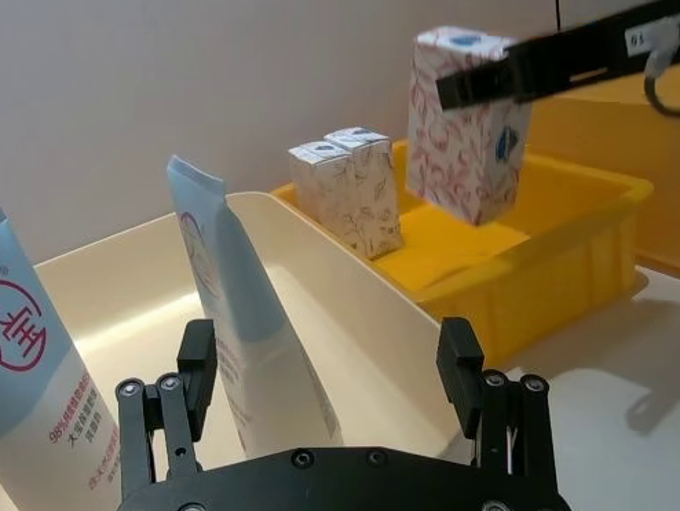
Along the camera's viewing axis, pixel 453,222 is 49.7 centimeters out.
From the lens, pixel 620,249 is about 34.0 centimeters away.
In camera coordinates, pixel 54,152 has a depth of 40.8 centimeters.
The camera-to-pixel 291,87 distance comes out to 47.4 centimeters.
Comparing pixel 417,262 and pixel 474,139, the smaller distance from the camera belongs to pixel 474,139.
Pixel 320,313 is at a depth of 40.3 centimeters.
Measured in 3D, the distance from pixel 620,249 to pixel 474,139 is 12.4 centimeters.
